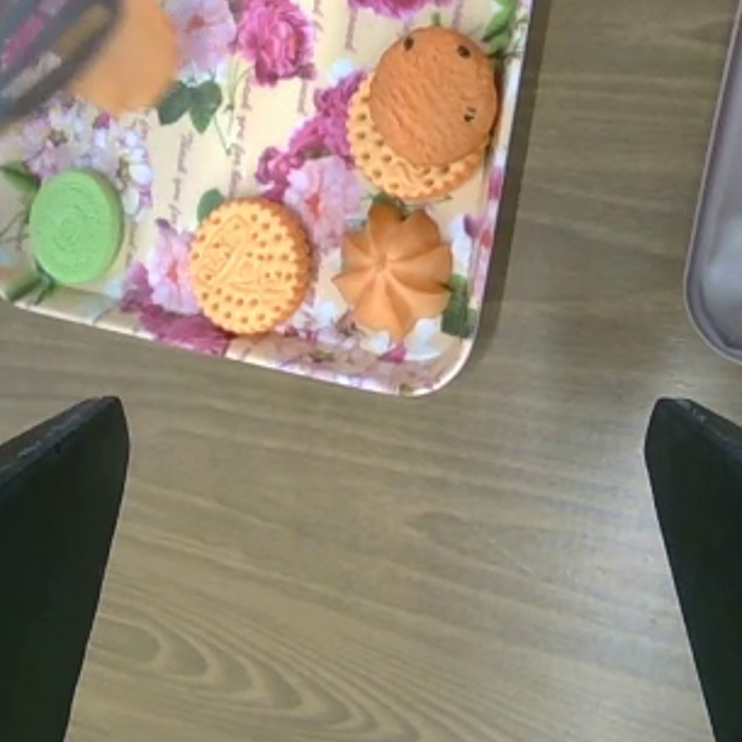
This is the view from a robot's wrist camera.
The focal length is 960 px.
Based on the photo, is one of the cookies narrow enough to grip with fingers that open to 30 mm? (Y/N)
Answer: N
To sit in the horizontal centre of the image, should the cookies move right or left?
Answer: right
